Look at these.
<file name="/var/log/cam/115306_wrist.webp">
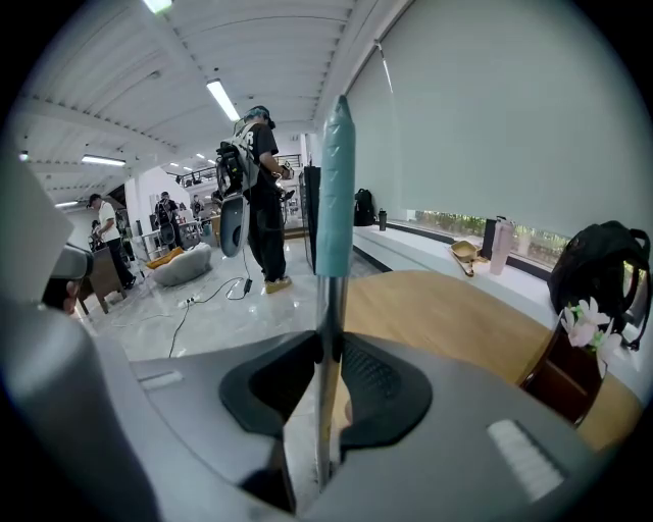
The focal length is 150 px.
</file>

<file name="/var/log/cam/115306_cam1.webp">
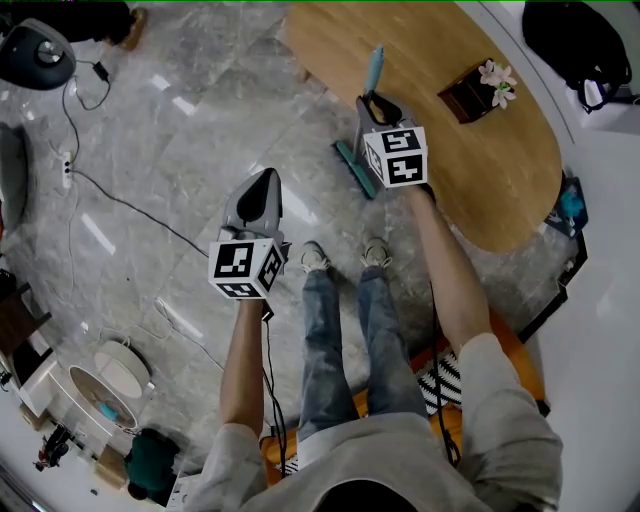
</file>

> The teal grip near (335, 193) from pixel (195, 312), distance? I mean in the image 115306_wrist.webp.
About 1.557 metres.
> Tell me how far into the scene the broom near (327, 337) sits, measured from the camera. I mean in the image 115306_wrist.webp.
About 0.096 metres.
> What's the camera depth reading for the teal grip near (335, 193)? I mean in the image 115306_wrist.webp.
About 0.085 metres.
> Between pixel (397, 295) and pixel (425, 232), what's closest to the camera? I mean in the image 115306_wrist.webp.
Pixel (397, 295).
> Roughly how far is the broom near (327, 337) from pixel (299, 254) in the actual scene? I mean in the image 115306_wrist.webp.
About 2.258 metres.
